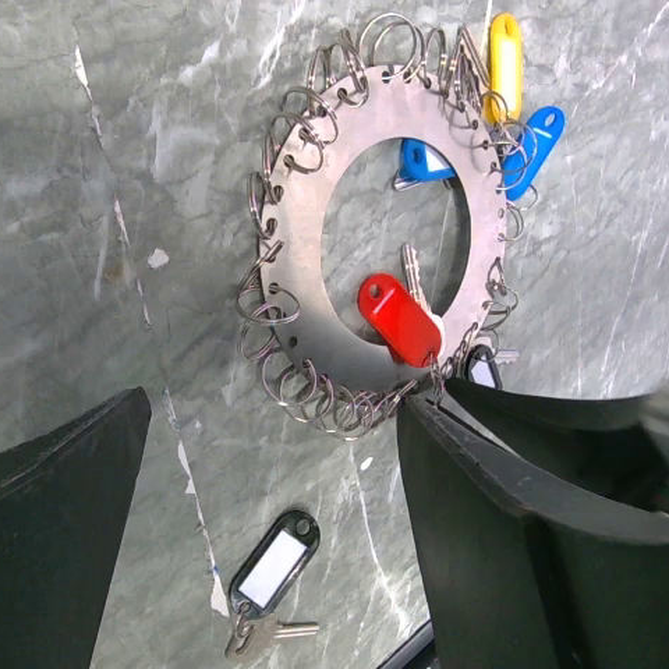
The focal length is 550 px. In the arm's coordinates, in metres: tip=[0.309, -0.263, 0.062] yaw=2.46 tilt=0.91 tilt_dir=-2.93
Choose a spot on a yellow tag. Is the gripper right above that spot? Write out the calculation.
Yellow tag: pixel (502, 48)
Going straight down, the gripper lands at: (184, 365)
Offset right in the picture ~ 0.158 m
Offset up in the picture ~ 0.126 m
Picture right, in the arm's axes = (cos(yaw), sin(yaw)) = (cos(2.46), sin(2.46)) = (-0.777, 0.630)
Picture up, in the arm's axes = (-sin(yaw), cos(yaw)) = (-0.630, -0.777)
Move = offset right * picture right + offset up * picture up = 0.158 * (-0.777, 0.630) + 0.126 * (-0.630, -0.777) = (-0.202, 0.002) m
New position = tip + move = (0.309, -0.263) + (-0.202, 0.002) = (0.107, -0.261) m
Distance to move = sqrt((-0.202)**2 + 0.002**2) = 0.202 m
Lined up (within 0.02 m)? 0.202 >= 0.02, so no
